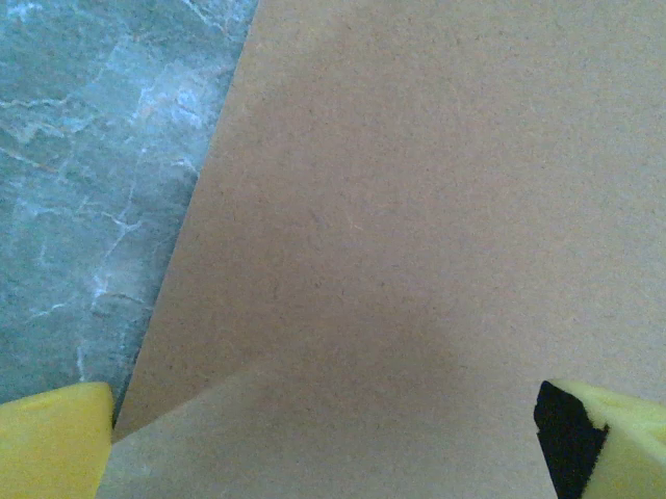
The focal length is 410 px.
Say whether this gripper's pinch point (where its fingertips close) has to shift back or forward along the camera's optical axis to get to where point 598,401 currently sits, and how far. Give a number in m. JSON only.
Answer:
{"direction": "back", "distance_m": 0.017}

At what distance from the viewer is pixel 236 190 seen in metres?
0.094

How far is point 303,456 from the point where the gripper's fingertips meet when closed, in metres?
0.021

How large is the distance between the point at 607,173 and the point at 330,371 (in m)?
0.104

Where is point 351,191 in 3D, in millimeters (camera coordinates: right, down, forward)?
(6, -14, 101)

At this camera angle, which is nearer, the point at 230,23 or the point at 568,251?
the point at 230,23

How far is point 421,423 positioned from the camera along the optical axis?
11.1 centimetres

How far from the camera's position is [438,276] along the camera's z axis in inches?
4.31

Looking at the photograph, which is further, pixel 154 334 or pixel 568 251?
pixel 568 251

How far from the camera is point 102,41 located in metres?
0.086

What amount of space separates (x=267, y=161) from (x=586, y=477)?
0.090 m

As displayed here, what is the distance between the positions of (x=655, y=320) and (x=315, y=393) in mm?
118

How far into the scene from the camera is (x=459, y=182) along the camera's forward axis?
0.110 metres

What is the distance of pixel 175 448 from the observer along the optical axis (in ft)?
0.308

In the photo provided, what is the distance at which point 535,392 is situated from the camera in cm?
12.2

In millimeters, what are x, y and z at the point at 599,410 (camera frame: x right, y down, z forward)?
(49, 29, 73)

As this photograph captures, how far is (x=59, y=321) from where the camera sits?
0.087 metres

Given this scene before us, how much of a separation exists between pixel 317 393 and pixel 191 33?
0.089 m

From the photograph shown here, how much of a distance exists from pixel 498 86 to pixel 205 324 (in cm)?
9.9

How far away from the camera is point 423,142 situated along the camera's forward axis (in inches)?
4.17

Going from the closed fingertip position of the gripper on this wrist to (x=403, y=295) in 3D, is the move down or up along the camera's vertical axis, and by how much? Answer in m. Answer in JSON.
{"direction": "up", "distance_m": 0.023}

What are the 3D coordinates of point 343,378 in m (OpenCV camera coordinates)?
(0.004, 0.033, 0.104)

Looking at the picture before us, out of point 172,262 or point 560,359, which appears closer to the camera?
point 172,262

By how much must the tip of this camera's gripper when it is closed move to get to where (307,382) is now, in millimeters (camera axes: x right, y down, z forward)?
(-6, -2, 8)

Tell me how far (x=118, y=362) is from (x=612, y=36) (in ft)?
0.537
